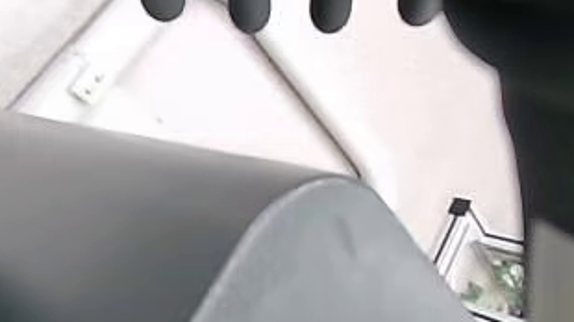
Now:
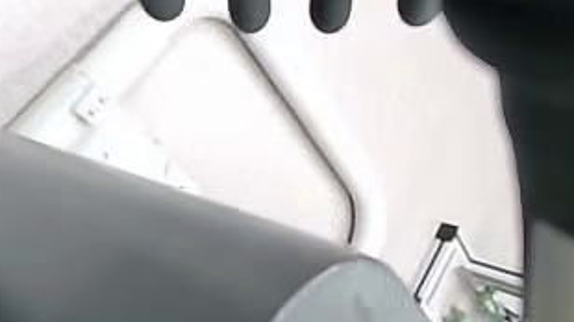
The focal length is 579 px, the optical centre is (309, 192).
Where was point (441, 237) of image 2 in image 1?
[454, 212]
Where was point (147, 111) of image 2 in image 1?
[146, 93]
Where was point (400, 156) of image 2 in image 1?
[407, 132]
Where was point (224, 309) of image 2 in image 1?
[202, 227]
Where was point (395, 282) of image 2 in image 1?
[381, 203]
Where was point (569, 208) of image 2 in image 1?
on the gripper
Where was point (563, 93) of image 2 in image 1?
on the gripper
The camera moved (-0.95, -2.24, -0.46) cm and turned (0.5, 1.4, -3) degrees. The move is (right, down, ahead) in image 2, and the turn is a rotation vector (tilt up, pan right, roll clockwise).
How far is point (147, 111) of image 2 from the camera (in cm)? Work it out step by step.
Match in image 1: (146, 93)
Lens distortion: small
Without the rotation = (146, 93) rotated by (-0.5, -1.4, 3) degrees = (136, 89)
Shift in y = 89 - 111 = -22 px
Pixels from centre = 89 - 192 = -103 px
Depth = (focal length * move down - pixels from centre * move ahead) / shift = (579 * (-2.24) - (-103) * (-0.46)) / (-22) = (-1296.96 - 47.38) / (-22) = -1344.34 / (-22) = 61.1 cm
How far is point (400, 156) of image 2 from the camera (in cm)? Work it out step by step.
Match in image 1: (407, 132)
Lens distortion: small
Without the rotation = (407, 132) rotated by (-0.5, -1.4, 3) degrees = (395, 142)
Shift in y = 142 - 156 = -14 px
Pixels from centre = 142 - 192 = -50 px
Depth = (focal length * move down - pixels from centre * move ahead) / shift = (579 * (-2.24) - (-50) * (-0.46)) / (-14) = (-1296.96 - 23) / (-14) = -1319.96 / (-14) = 94.3 cm
